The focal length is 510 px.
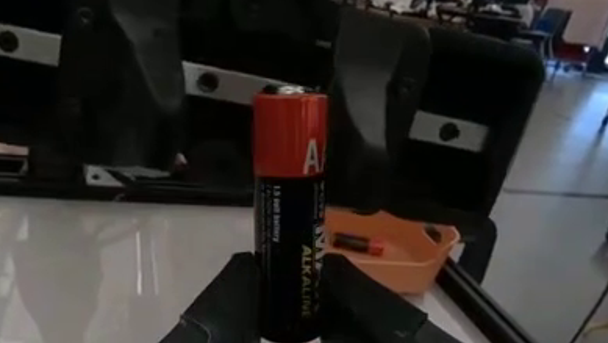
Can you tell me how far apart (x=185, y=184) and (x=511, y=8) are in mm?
4222

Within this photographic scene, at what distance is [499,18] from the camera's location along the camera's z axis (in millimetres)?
4179

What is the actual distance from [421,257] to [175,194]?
0.256 meters

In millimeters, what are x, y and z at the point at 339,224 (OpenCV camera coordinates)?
(33, 53, 513)

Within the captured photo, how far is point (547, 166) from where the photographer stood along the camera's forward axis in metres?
3.800

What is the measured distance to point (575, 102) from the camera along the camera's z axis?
5818mm

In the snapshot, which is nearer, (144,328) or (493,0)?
(144,328)

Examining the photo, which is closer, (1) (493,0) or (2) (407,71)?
(2) (407,71)

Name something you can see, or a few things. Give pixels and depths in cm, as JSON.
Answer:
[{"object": "battery", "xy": [288, 202], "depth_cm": 9.6}]

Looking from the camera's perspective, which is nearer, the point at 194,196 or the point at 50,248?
the point at 50,248

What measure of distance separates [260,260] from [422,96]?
0.094m

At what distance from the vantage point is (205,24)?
0.525ft

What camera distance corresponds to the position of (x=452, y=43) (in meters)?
0.163

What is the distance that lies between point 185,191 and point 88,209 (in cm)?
10.3

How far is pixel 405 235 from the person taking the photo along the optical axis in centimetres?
51.4

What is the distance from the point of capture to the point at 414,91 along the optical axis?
15.3 cm

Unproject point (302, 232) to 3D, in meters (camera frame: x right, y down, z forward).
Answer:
(-0.001, 0.012, 0.096)

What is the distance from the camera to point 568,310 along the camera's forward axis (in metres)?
2.055
